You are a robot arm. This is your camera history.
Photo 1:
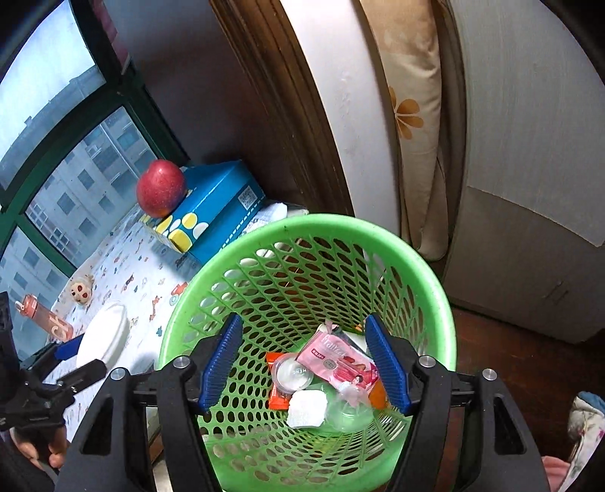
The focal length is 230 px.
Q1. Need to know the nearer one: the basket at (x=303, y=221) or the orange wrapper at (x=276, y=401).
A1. basket

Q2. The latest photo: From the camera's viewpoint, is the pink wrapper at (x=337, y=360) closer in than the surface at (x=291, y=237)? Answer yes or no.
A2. No

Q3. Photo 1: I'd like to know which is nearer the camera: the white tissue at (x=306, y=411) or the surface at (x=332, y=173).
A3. white tissue at (x=306, y=411)

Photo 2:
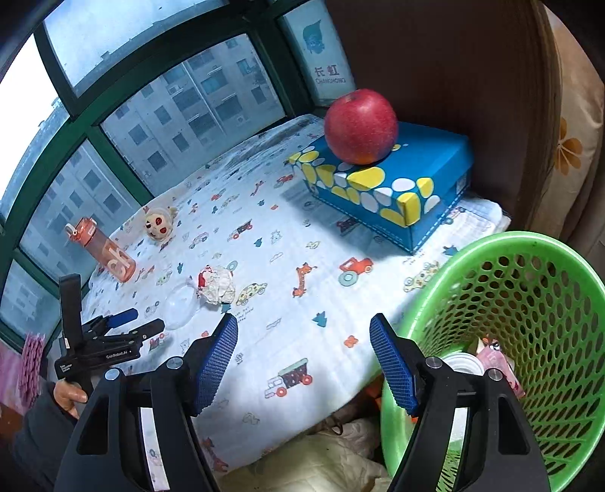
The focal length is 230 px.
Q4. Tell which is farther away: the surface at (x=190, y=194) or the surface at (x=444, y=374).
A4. surface at (x=190, y=194)

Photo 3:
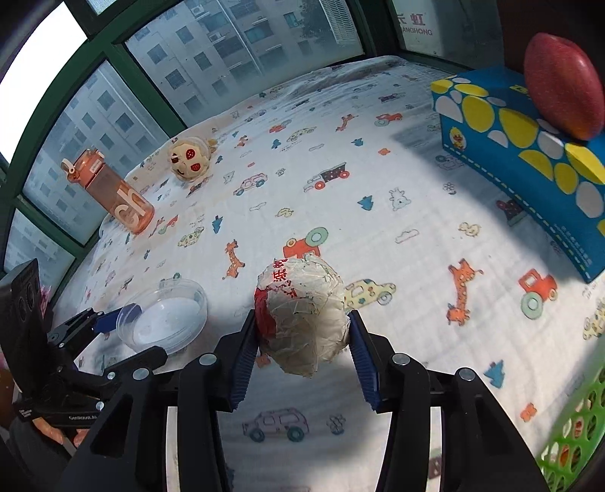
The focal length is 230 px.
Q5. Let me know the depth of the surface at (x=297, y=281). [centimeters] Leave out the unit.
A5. 10.7

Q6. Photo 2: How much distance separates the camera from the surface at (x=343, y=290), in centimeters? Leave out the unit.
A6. 25.6

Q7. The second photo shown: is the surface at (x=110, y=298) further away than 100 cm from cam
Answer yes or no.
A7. No

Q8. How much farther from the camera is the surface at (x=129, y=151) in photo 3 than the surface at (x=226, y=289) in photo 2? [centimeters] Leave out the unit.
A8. 16.4

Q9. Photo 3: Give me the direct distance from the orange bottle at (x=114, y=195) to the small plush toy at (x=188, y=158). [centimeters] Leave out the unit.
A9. 16.7

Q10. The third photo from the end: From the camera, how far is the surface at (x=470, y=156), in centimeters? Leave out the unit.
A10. 30.3

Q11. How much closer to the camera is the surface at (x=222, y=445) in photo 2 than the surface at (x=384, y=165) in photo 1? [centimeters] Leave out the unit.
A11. 34.9

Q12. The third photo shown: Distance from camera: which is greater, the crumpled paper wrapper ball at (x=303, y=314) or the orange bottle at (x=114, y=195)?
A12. orange bottle

